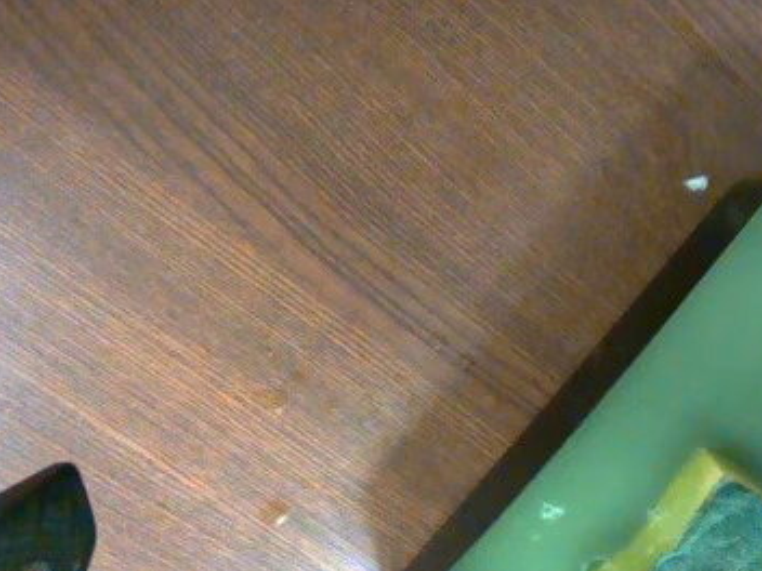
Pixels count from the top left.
In this image, how far are the gripper's fingertips from the sponge near x=706, y=548?
1) 540 mm
2) 165 mm
3) 245 mm
4) 364 mm
3) 245 mm

